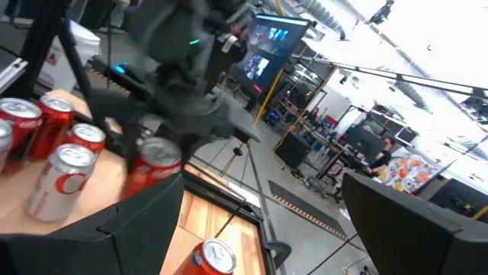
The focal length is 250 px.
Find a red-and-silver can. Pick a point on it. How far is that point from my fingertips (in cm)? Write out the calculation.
Where the fingertips would meet: at (266, 181), depth ~ 10.9 cm
Red-and-silver can: at (70, 166), depth ~ 37.2 cm
Forward = object depth - fingertip depth = 37.2 - 10.9 = 26.3 cm
Right of the fingertips ~ -27.2 cm
Down from the fingertips ~ 2.4 cm
Straight-line distance = sqrt(forward**2 + right**2 + down**2) = sqrt(26.3**2 + (-27.2)**2 + 2.4**2) = 37.9 cm
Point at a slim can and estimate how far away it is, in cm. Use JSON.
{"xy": [85, 134], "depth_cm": 44.8}
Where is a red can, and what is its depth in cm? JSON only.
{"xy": [20, 113], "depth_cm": 39.1}
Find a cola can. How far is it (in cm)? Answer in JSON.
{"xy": [158, 160], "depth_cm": 31.8}
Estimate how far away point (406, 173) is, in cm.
474.0
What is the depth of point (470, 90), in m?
2.850
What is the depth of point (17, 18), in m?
3.020
